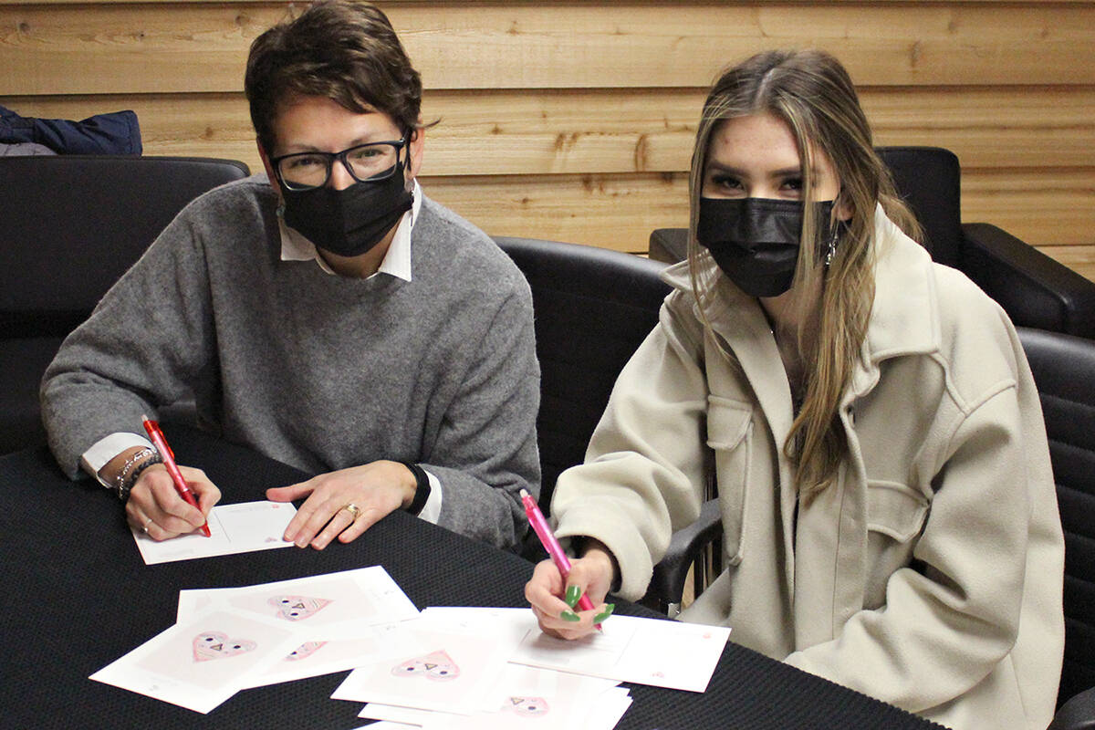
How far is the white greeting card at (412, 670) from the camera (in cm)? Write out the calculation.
Edges: (331, 697), (504, 655)
True span ≈ 17.4 cm
Span in the image = √((504 - 331)² + (697 - 655)²) = 178 px
Focal length ≈ 1060 px
Depth = focal length × true span / span in the image = 1060 × 17.4 / 178 = 103.6 cm
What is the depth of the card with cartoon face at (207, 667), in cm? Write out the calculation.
Edges: (89, 677), (297, 640)
True span ≈ 21.4 cm
Span in the image = √((297 - 89)² + (677 - 640)²) = 211 px
Depth = focal length × true span / span in the image = 1060 × 21.4 / 211 = 107.5 cm
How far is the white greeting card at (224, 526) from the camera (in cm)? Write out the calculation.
Edges: (133, 535), (296, 513)
True span ≈ 20.9 cm
Span in the image = √((296 - 133)² + (535 - 513)²) = 164 px
Depth = focal length × true span / span in the image = 1060 × 20.9 / 164 = 135.1 cm
